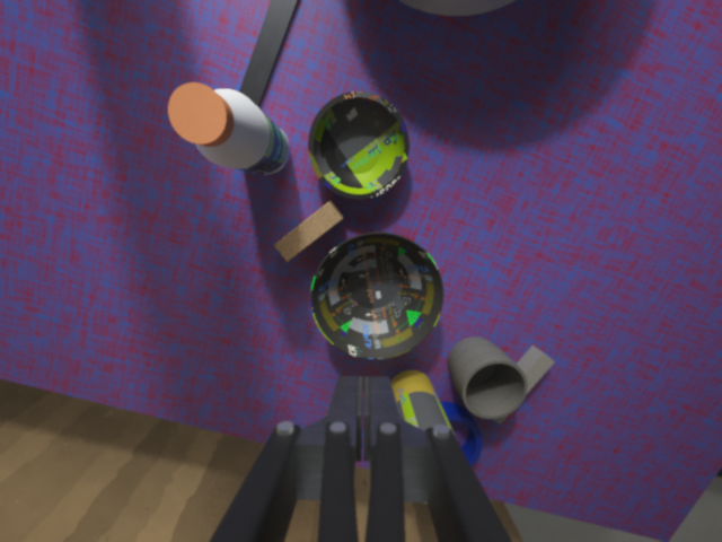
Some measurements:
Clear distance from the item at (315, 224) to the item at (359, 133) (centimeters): 0.9
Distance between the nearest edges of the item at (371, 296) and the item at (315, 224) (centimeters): 2.0
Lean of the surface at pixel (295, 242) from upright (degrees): 90
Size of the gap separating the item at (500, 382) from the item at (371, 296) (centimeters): 5.8
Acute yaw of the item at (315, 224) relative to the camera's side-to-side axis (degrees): 37
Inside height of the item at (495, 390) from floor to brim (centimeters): 5.5
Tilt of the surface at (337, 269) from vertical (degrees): 36
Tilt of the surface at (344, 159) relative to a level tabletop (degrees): 1
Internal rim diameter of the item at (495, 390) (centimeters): 6.1
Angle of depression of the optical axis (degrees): 76
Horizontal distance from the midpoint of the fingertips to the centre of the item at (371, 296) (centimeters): 3.1
